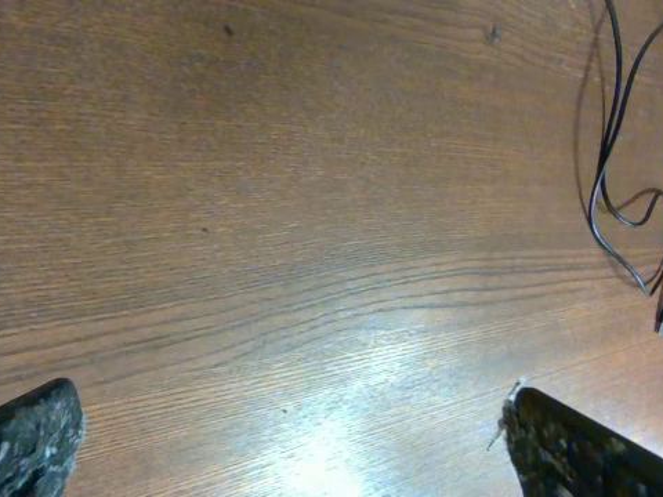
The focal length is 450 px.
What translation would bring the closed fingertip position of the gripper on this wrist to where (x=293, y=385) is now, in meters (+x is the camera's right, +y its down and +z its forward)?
(-0.014, 0.041, 0.147)

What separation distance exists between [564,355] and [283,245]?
290 mm

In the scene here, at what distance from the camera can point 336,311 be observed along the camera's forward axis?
9.93 inches

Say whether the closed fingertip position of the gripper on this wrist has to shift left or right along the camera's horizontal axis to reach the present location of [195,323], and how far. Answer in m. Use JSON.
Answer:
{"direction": "left", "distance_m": 0.057}

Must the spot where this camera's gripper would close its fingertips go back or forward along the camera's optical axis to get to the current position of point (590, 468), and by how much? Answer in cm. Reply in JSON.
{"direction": "back", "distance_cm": 2.1}

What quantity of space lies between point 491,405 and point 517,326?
0.205 feet

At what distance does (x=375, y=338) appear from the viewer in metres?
0.270

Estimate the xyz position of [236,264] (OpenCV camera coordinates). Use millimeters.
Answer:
(-46, 8, 216)

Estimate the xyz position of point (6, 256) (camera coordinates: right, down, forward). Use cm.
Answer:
(-12.4, 0.3, 16.3)

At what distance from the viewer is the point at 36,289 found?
0.170 meters

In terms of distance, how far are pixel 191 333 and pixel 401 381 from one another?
5.64 inches

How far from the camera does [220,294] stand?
213mm

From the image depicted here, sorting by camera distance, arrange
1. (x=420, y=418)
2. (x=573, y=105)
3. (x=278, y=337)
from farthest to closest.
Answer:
(x=573, y=105), (x=420, y=418), (x=278, y=337)

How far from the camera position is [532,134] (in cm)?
33.1

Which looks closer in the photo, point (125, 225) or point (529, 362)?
point (125, 225)

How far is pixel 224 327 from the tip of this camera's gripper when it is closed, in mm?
129

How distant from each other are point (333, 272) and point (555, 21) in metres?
0.253

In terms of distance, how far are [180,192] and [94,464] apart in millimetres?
126

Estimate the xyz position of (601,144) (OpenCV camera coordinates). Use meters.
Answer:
(0.223, -0.086, 0.383)

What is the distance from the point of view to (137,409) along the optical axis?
0.197m

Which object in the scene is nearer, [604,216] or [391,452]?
[391,452]

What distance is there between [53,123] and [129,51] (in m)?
0.043

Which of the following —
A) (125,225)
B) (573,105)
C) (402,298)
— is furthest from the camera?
(573,105)

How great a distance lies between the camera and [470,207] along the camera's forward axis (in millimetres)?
304

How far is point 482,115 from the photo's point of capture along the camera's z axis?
30.0 centimetres

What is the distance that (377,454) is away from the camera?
0.929ft

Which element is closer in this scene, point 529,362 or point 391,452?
point 391,452
